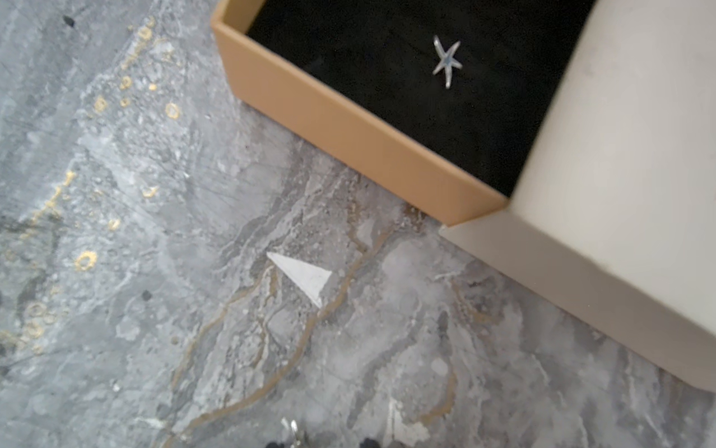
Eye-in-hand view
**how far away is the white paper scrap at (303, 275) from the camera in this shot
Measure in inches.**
4.3

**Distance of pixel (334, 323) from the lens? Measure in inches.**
4.2

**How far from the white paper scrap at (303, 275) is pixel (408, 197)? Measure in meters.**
0.037

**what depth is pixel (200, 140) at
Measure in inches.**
4.3

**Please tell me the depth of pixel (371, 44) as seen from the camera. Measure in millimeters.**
103

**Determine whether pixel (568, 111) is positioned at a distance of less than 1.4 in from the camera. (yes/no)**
no

